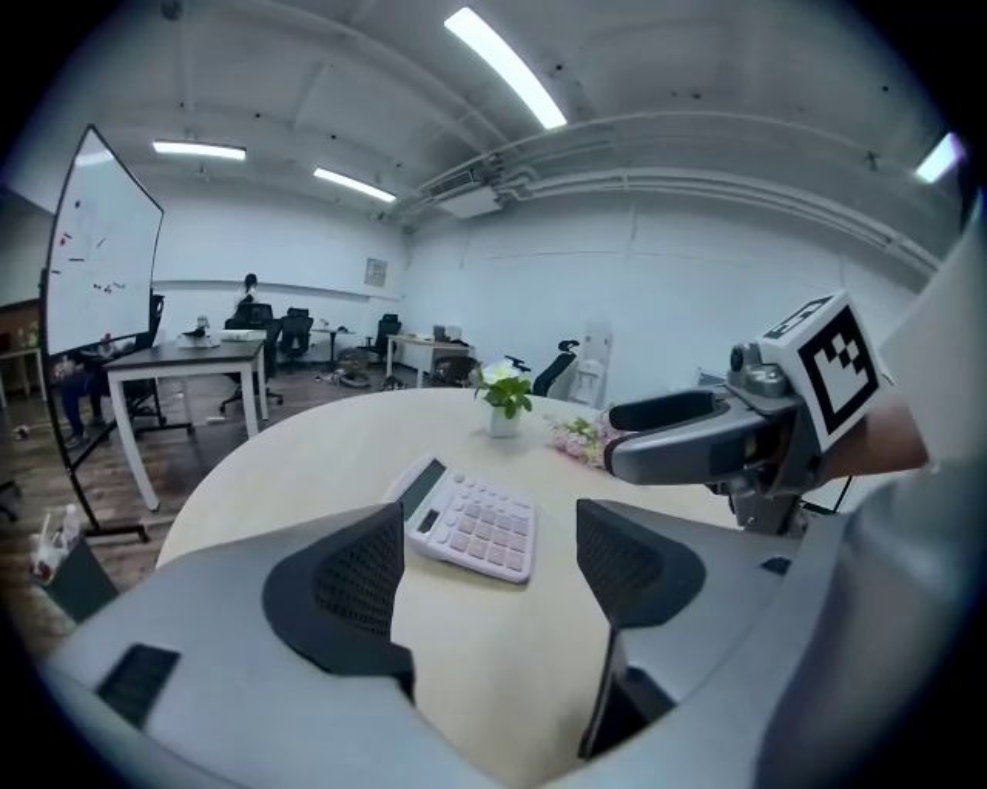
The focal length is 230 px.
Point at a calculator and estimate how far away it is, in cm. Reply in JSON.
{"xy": [468, 521], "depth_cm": 21.9}
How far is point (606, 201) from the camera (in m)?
2.36
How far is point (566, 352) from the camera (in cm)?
261.1
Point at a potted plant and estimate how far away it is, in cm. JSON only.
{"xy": [501, 382], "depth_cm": 43.3}
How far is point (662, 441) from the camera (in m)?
0.11
